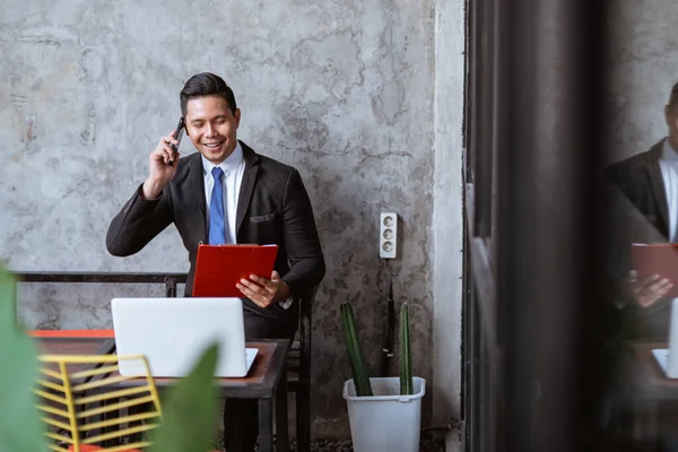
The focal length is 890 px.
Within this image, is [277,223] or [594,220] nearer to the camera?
[594,220]

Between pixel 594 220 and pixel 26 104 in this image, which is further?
pixel 26 104

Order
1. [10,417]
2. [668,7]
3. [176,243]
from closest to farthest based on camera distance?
[10,417] < [668,7] < [176,243]

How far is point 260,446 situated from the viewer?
2.27 metres

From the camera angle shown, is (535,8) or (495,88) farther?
(495,88)

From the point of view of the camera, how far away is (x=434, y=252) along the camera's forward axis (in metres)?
3.65

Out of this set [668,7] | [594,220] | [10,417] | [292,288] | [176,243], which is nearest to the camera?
[10,417]

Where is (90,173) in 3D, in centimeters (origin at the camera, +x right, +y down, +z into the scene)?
(-101, -21, 362)

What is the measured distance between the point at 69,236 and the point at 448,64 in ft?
5.53

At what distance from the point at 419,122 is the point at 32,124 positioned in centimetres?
156

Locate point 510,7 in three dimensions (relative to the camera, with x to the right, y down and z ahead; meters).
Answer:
(0.15, -0.19, 0.79)

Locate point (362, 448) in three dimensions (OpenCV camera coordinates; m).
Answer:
(0.09, 0.84, 3.38)

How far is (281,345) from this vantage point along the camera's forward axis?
2586 millimetres

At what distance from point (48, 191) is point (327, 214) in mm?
1144

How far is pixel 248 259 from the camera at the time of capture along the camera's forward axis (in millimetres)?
2543

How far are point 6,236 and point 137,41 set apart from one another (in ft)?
3.18

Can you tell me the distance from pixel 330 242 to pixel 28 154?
1277 mm

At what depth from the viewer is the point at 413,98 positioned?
3561mm

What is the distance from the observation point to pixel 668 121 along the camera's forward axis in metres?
0.53

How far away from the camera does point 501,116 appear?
80cm

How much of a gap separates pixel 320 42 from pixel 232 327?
1.70 m

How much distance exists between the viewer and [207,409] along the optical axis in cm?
30

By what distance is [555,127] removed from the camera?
2.20ft
